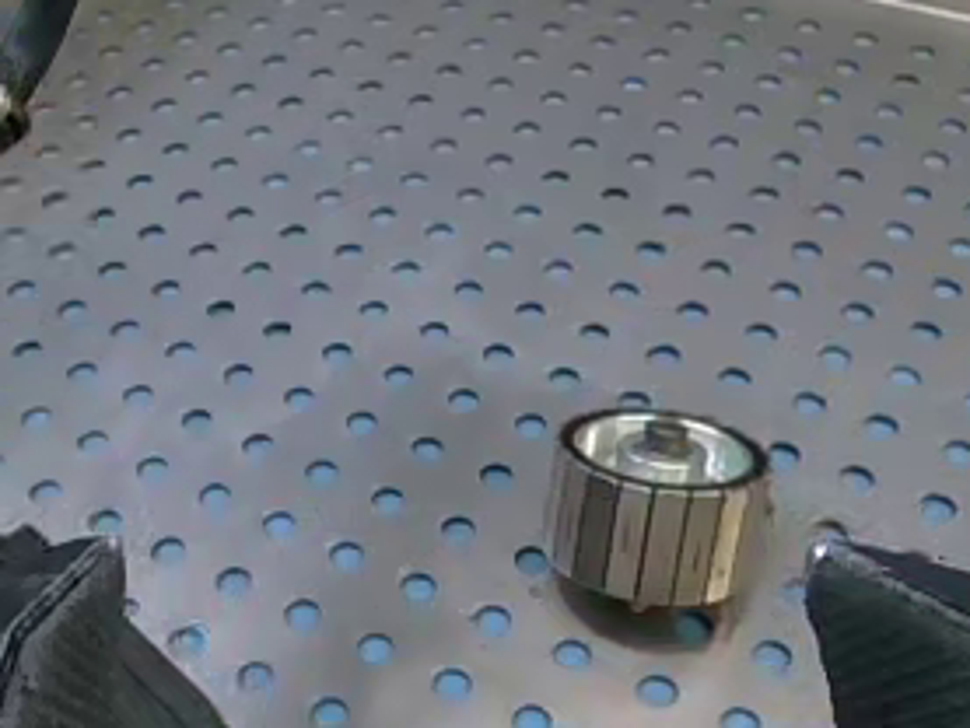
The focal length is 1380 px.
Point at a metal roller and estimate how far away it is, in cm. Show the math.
Location: (653, 491)
Edge pixels: (548, 509), (765, 509)
Size in pixels = 765 − 548 = 217 px
Real size ≈ 3.6 cm
Distance from the camera = focal length × real size / size in pixels = 1380 × 3.6 / 217 = 22.9 cm
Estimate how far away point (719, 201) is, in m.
0.31
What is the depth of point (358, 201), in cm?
32.1
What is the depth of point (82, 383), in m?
0.29
